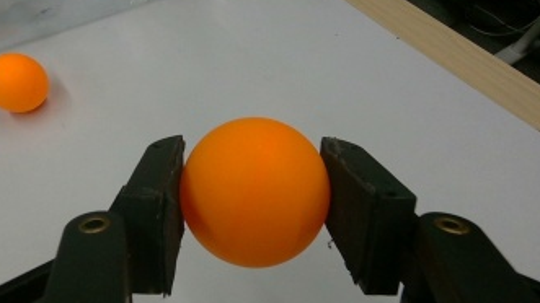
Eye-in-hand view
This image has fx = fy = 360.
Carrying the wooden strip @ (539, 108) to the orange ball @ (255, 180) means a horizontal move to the left in the frame.
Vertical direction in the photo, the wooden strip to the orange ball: down.
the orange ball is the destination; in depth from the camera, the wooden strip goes closer
